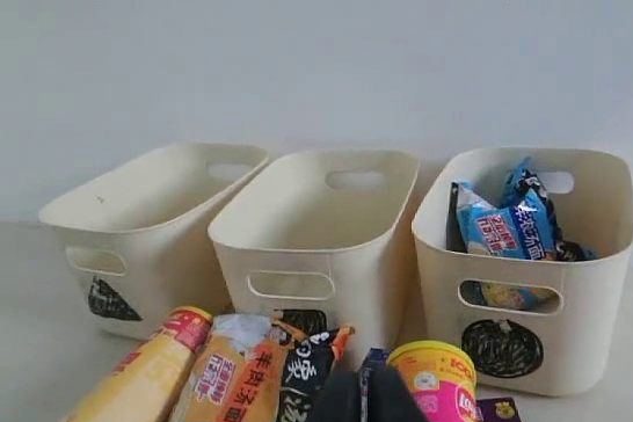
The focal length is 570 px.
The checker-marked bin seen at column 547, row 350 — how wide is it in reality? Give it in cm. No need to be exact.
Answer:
About 16 cm.
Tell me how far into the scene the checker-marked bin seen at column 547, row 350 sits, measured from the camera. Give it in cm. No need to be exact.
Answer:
About 47 cm.
